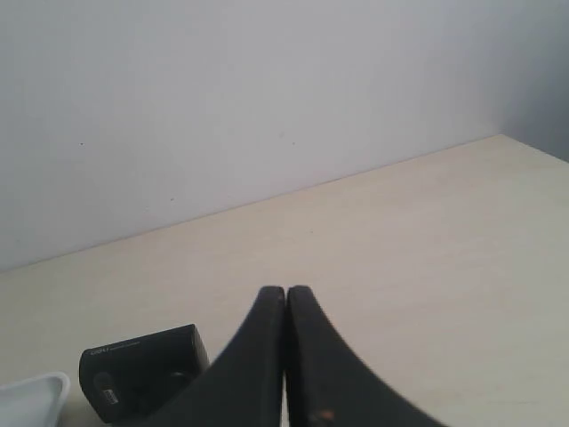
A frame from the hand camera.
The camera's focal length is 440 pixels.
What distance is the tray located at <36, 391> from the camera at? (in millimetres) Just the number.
427
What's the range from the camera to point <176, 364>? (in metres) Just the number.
0.341
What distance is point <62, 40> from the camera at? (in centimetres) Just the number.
53.6
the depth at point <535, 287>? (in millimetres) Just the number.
399
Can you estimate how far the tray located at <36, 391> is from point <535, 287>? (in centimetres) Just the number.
47.9
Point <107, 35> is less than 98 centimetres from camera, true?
Yes
